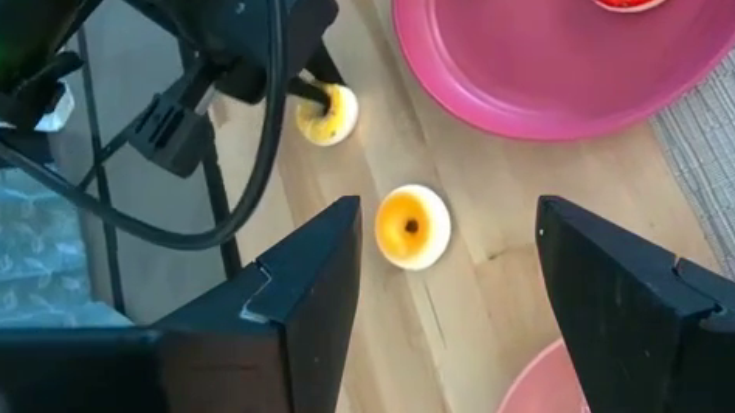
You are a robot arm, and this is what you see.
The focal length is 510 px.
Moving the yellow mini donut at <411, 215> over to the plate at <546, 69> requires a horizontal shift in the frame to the right.
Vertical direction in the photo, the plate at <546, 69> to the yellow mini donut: down.
